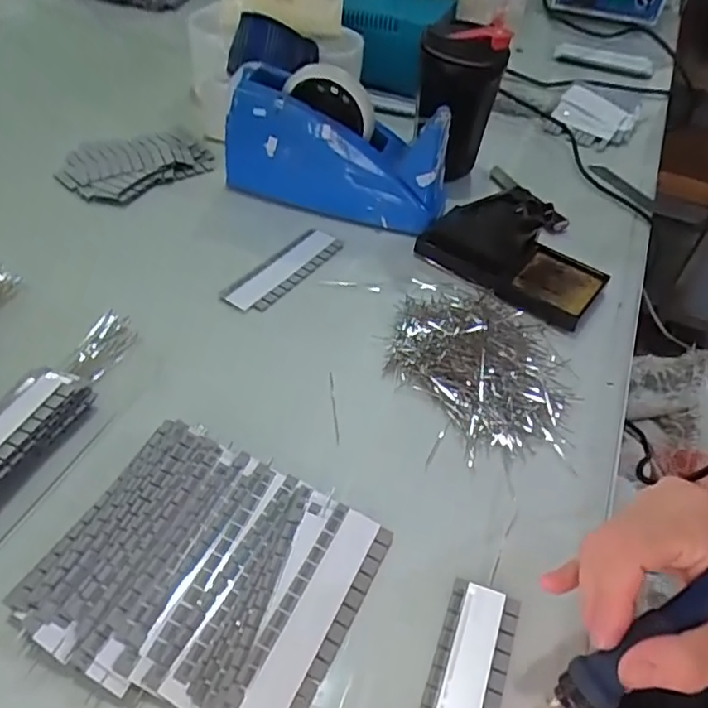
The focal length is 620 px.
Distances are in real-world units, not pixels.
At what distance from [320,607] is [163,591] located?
86 millimetres

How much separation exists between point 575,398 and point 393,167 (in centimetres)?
25.9

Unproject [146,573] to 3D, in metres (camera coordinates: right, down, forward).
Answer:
(-0.114, 0.120, 0.341)

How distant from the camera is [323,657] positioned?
0.329m

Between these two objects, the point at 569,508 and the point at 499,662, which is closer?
the point at 499,662

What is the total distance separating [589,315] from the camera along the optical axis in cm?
53.1

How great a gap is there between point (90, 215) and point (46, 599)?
1.198 ft

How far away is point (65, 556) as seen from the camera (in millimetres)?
339

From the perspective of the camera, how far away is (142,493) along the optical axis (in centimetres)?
37.0

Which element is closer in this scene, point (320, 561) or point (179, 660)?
point (179, 660)

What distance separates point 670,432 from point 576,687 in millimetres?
786

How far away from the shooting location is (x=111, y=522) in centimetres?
35.5

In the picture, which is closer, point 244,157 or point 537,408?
point 537,408

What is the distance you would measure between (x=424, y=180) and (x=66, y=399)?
0.351m

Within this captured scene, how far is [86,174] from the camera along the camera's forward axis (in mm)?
608

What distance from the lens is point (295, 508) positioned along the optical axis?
0.379 m

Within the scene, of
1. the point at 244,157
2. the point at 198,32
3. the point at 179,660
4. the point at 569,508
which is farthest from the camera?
the point at 198,32

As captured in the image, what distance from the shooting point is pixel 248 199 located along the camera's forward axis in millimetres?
606

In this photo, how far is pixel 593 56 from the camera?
90.1 cm

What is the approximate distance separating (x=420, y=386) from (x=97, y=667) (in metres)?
0.271

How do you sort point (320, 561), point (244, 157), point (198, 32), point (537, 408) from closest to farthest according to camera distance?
point (320, 561) → point (537, 408) → point (244, 157) → point (198, 32)

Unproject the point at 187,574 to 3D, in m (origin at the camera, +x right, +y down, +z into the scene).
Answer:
(-0.093, 0.123, 0.345)

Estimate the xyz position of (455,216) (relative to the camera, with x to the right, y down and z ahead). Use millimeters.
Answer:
(92, -124, 561)
